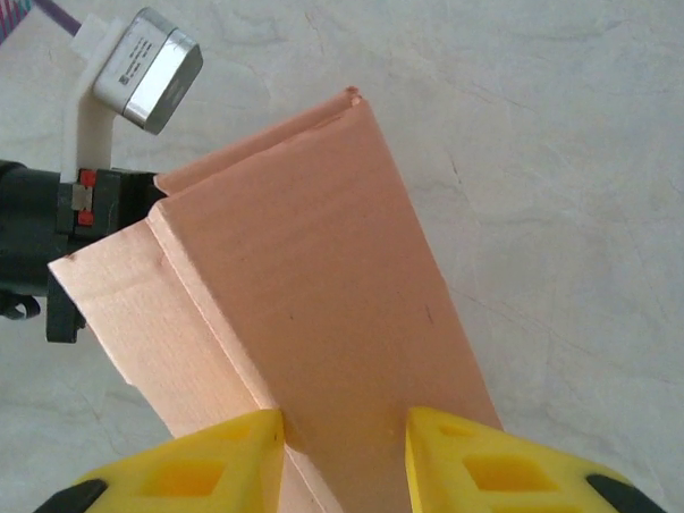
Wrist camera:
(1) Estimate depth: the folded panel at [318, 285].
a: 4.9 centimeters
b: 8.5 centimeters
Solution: b: 8.5 centimeters
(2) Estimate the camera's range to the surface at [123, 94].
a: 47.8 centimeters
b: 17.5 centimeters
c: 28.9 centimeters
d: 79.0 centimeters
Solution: b: 17.5 centimeters
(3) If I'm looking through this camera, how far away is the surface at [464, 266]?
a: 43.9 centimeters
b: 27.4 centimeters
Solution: b: 27.4 centimeters
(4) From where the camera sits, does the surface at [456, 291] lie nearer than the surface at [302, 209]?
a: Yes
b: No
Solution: b: No
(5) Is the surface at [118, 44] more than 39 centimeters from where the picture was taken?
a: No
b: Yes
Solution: a: No
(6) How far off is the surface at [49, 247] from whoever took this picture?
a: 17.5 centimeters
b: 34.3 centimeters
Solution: a: 17.5 centimeters
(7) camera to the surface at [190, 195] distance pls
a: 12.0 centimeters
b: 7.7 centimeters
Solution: b: 7.7 centimeters
